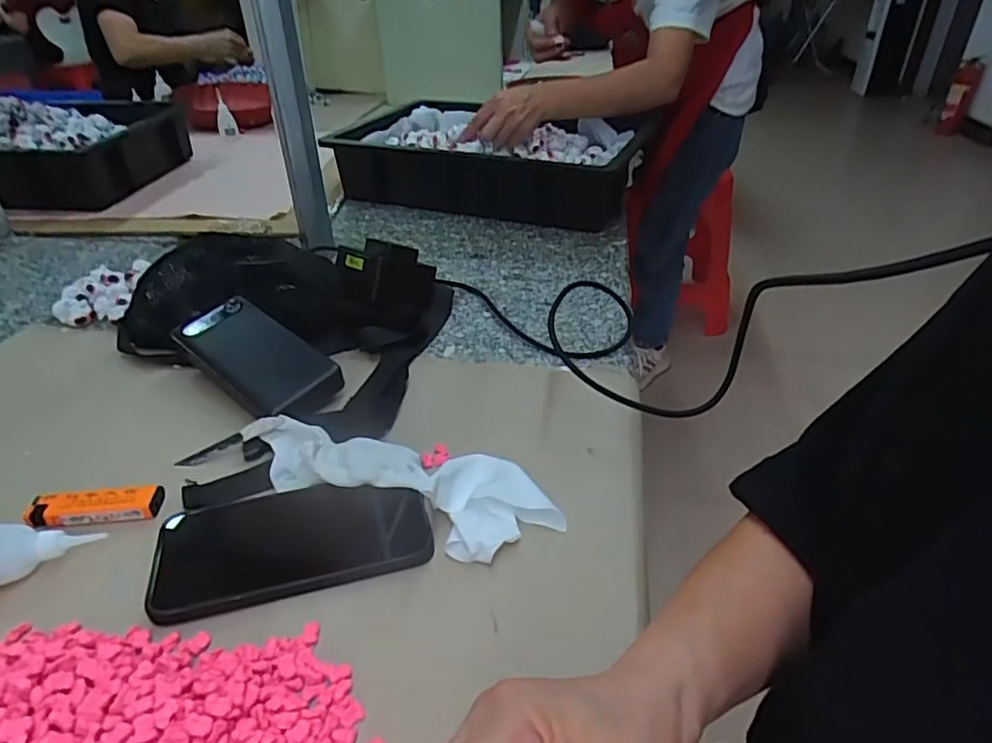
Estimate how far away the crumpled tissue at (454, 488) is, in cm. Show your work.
Edges: (269, 471), (565, 527)
Actual size parallel to the image plane: about 20.7 cm
Size in pixels = sqrt((565 - 269)^2 + (527 - 471)^2) = 301 px
Focal length: about 610 px
Depth = focal length * actual size / size in pixels = 610 * 20.7 / 301 = 42.0 cm
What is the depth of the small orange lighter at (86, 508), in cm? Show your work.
Edges: (24, 513), (165, 499)
Actual size parallel to the image plane: about 9.4 cm
Size in pixels = sqrt((165 - 24)^2 + (513 - 499)^2) = 142 px
Depth = focal length * actual size / size in pixels = 610 * 9.4 / 142 = 40.4 cm
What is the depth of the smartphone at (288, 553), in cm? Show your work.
Edges: (149, 577), (427, 511)
Actual size parallel to the image plane: about 17.9 cm
Size in pixels = sqrt((427 - 149)^2 + (577 - 511)^2) = 286 px
Depth = focal length * actual size / size in pixels = 610 * 17.9 / 286 = 38.2 cm
